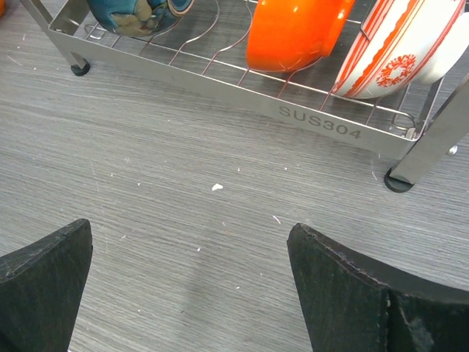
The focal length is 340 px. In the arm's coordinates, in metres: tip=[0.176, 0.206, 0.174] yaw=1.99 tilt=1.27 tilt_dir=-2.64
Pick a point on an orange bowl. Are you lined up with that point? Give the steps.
Orange bowl: pixel (297, 26)
Going straight down, the gripper lands at: (238, 277)
Offset right in the image ≈ 0.065 m
Offset up in the image ≈ 0.158 m
Image right, in the arm's axes = (cos(yaw), sin(yaw)) = (cos(1.99), sin(1.99)) = (-0.407, 0.913)
Image up, in the arm's axes = (-sin(yaw), cos(yaw)) = (-0.913, -0.407)
Move = offset right × image right + offset up × image up = 0.065 × (-0.407, 0.913) + 0.158 × (-0.913, -0.407) = (-0.171, -0.005) m
Goal = tip + move = (0.176, 0.206) + (-0.171, -0.005) = (0.005, 0.201) m
Length of the move = √((-0.171)² + (-0.005)²) = 0.171 m
Lined up (within 0.02 m)? 0.171 ≥ 0.02, so no
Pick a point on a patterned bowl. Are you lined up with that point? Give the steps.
Patterned bowl: pixel (135, 18)
Going straight down, the gripper lands at: (238, 277)
Offset right in the image ≈ -0.069 m
Offset up in the image ≈ 0.220 m
Image right, in the arm's axes = (cos(yaw), sin(yaw)) = (cos(1.99), sin(1.99)) = (-0.407, 0.913)
Image up, in the arm's axes = (-sin(yaw), cos(yaw)) = (-0.913, -0.407)
Move = offset right × image right + offset up × image up = -0.069 × (-0.407, 0.913) + 0.220 × (-0.913, -0.407) = (-0.173, -0.153) m
Goal = tip + move = (0.176, 0.206) + (-0.173, -0.153) = (0.003, 0.053) m
Length of the move = √((-0.173)² + (-0.153)²) = 0.231 m
Lined up (within 0.02 m)? 0.231 ≥ 0.02, so no
